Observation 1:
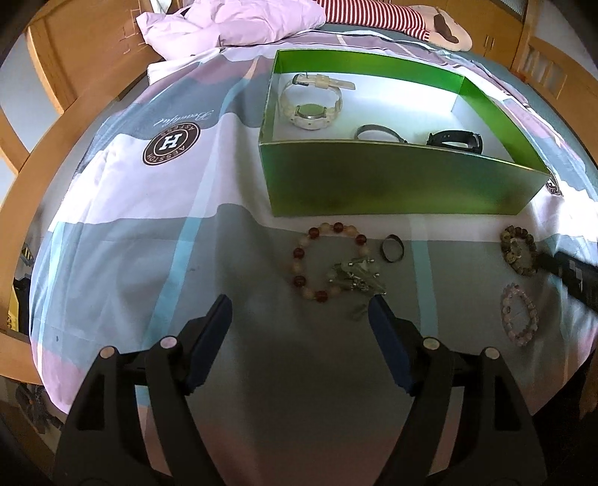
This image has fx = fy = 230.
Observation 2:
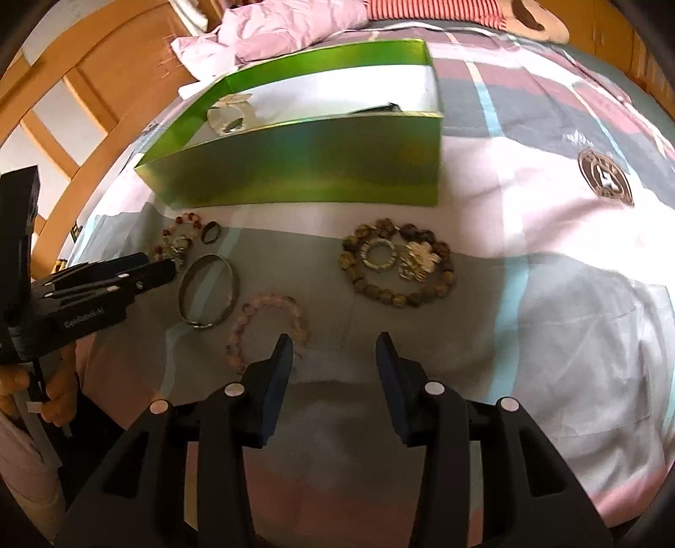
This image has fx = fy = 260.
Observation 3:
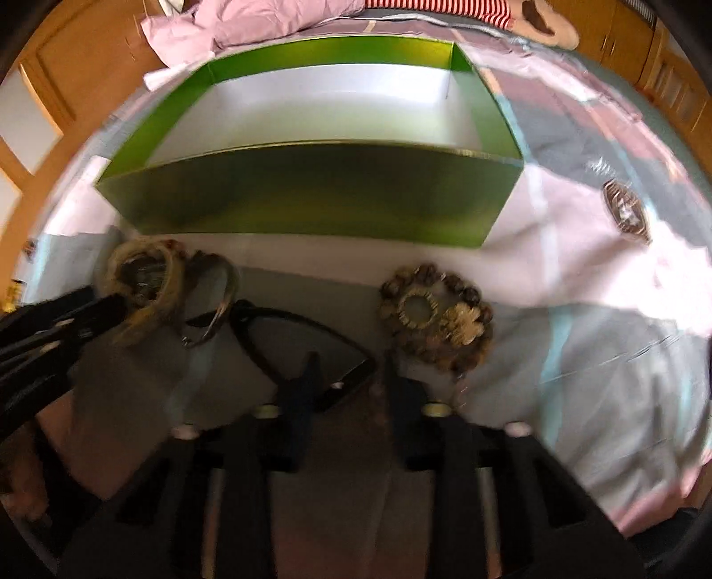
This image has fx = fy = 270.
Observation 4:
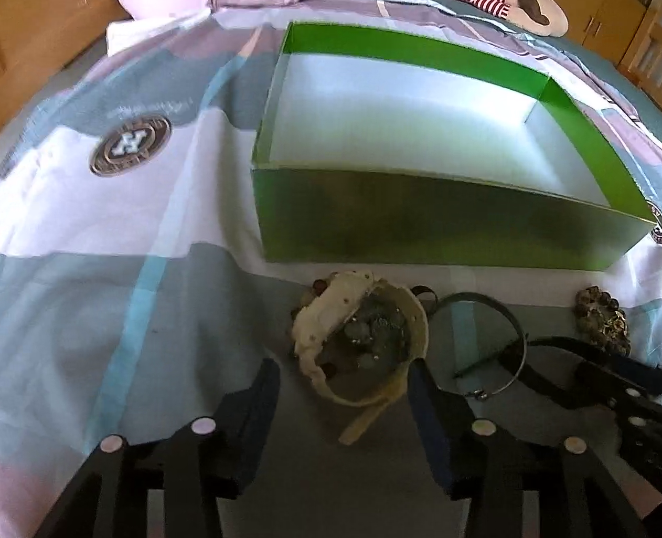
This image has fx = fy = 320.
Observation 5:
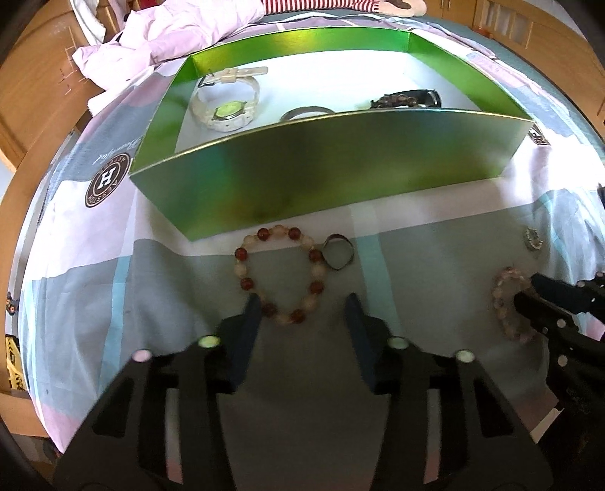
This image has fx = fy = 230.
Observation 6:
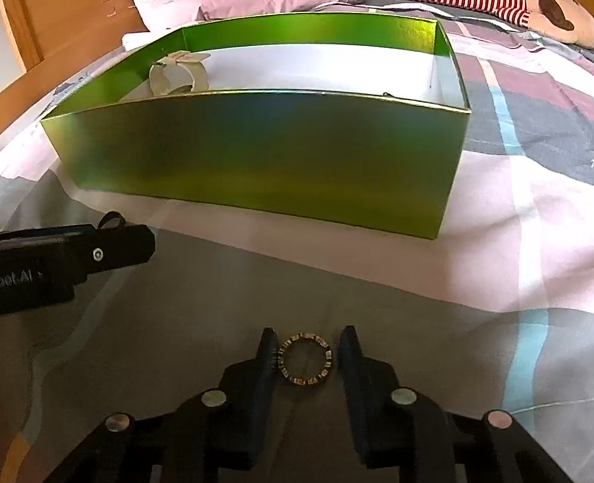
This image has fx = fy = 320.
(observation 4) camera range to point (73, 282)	0.16 m.
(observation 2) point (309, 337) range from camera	0.14 m.
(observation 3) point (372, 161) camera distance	0.11 m.
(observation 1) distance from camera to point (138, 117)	0.25 m.
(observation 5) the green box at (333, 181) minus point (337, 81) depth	-0.10 m.
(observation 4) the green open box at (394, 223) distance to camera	0.15 m.
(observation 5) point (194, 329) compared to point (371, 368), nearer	Point (371, 368).
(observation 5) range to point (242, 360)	0.08 m.
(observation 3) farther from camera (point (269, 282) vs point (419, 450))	Point (269, 282).
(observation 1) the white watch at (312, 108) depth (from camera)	0.22 m.
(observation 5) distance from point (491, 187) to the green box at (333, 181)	0.15 m.
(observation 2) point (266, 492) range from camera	0.10 m.
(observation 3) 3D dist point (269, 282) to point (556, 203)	0.22 m.
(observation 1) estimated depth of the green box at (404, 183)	0.14 m.
